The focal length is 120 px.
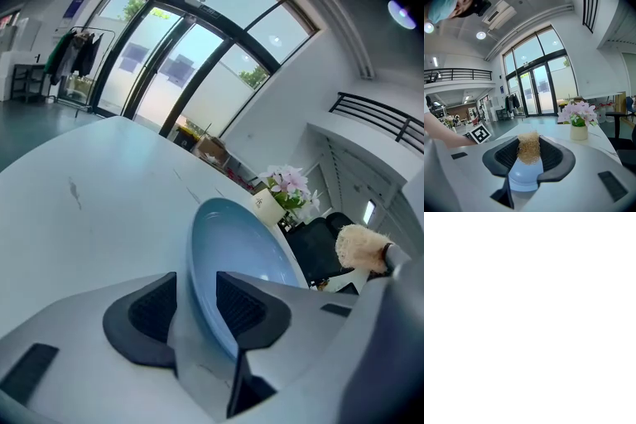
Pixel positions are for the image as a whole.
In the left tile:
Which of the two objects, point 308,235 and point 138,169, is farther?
point 308,235

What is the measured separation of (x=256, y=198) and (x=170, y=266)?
0.400 metres

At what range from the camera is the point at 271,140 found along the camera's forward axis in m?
2.211

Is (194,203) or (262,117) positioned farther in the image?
(262,117)

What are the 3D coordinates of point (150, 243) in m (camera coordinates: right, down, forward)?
(-0.061, 0.033, 0.115)

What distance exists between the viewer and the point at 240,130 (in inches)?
79.02

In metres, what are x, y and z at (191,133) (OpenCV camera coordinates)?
(-0.310, -1.323, 1.855)

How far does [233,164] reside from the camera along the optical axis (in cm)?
209.1

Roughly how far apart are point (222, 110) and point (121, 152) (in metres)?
2.537

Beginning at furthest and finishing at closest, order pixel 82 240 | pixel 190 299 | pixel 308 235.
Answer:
pixel 308 235 → pixel 190 299 → pixel 82 240

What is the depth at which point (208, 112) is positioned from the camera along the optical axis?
1.930 meters

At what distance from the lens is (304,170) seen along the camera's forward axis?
2.820m

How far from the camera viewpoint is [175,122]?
1939 mm

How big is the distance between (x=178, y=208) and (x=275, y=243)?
0.184m

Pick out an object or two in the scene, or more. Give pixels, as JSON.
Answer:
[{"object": "plate", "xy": [242, 248]}]

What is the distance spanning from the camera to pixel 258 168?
8.549 feet

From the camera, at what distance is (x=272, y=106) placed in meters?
1.755
